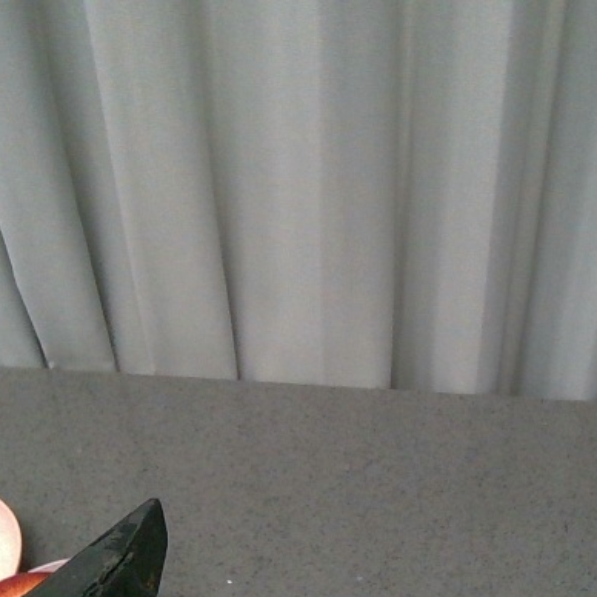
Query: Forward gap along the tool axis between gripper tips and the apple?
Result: Approx. 17.1 centimetres.
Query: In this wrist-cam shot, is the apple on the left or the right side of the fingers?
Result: The answer is left.
